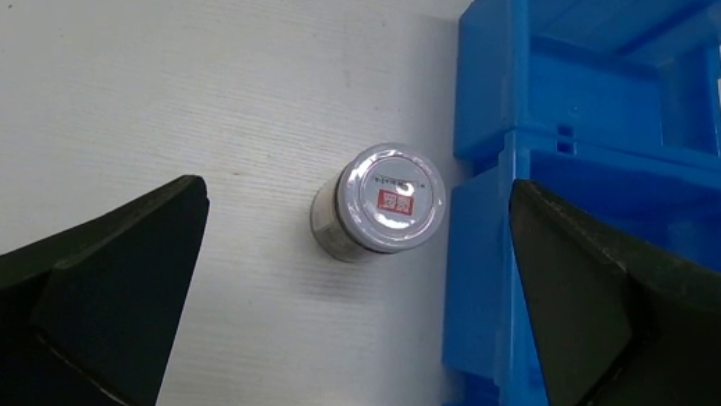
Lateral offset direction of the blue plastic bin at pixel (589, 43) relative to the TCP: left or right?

right

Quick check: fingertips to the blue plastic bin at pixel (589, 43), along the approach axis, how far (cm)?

29.0 centimeters

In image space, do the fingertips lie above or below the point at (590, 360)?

above

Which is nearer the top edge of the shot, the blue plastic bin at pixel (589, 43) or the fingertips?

the blue plastic bin at pixel (589, 43)

